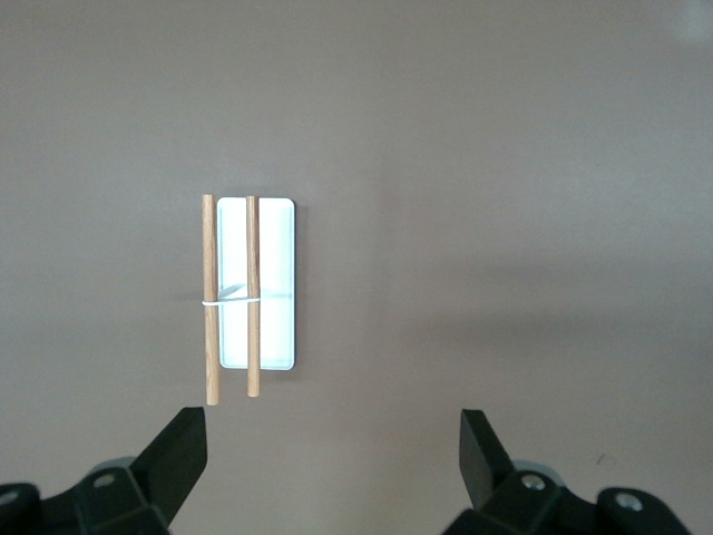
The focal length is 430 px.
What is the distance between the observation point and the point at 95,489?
10.2cm

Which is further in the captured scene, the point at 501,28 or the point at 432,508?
the point at 432,508

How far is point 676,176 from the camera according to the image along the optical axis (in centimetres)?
57.2

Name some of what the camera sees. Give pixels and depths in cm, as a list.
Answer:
- rack (273,280): 59.8 cm

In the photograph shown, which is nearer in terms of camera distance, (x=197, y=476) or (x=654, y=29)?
(x=197, y=476)

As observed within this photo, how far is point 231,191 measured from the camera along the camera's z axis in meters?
0.593

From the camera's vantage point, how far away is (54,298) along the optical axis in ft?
2.023

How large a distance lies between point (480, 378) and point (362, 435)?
0.188 metres

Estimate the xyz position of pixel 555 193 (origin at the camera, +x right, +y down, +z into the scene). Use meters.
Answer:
(0.263, -0.106, 0.579)

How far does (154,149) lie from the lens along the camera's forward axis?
0.590m

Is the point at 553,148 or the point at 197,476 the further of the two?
the point at 553,148

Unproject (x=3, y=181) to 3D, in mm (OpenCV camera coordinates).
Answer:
(-500, -128, 601)

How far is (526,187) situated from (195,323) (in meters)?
0.496

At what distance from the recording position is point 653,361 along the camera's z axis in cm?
59.8

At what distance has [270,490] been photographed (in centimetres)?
63.6

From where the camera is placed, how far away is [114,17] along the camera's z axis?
22.62 inches

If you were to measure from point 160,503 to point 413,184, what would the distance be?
0.516 m

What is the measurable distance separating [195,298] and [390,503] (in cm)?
41.2
